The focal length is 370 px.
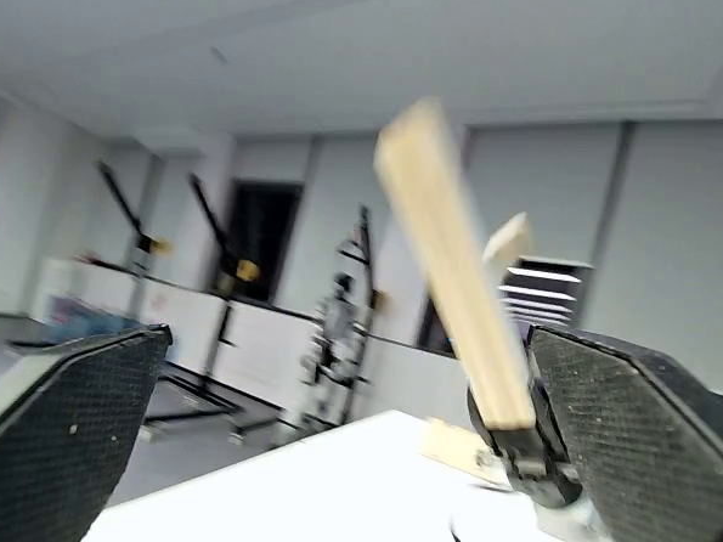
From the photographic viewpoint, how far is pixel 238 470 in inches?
27.27

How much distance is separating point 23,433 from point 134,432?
0.096 feet

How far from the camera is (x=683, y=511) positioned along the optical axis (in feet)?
0.169

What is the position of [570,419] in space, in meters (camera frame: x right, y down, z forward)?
(0.047, 0.034, 0.082)

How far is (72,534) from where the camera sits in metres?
0.062

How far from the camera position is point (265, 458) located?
76.7 centimetres

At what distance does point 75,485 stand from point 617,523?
3.97 inches

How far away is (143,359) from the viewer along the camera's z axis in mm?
83

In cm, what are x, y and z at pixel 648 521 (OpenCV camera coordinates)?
(4.8, 4.2, 5.9)

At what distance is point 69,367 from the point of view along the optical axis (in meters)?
0.062

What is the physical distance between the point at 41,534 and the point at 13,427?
2.0cm

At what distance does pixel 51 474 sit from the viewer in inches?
2.25

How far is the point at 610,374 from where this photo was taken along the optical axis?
68mm

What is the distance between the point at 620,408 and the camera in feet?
0.215

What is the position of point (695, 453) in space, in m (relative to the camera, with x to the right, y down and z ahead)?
(0.046, 0.025, 0.050)
